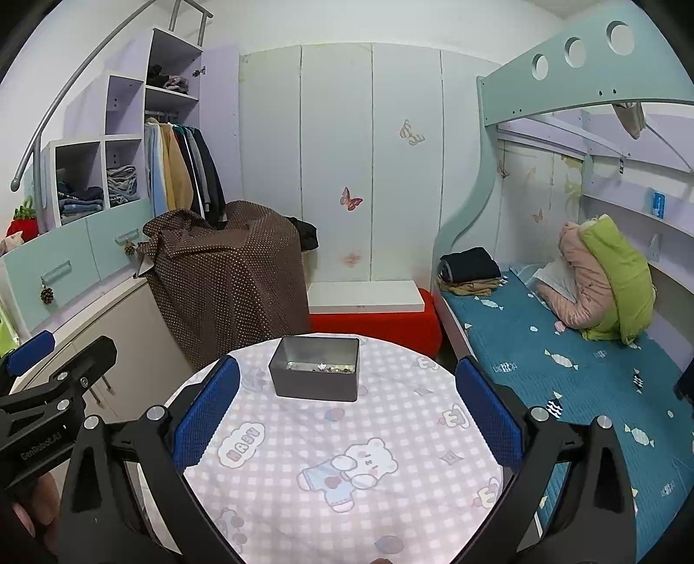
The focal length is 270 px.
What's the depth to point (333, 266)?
160.6 cm
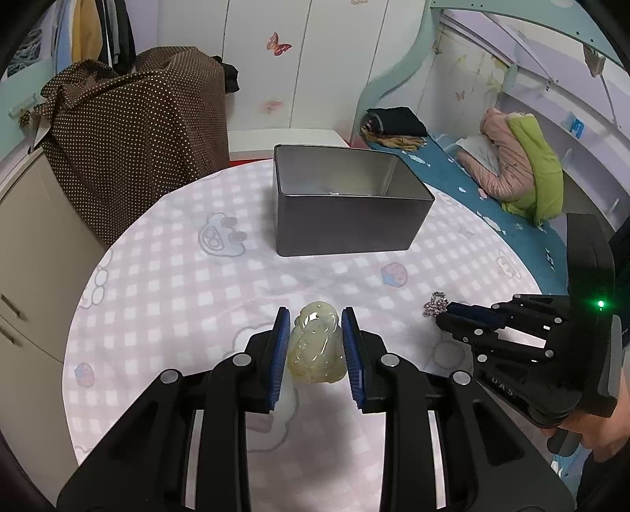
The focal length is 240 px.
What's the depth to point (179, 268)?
19.5 cm
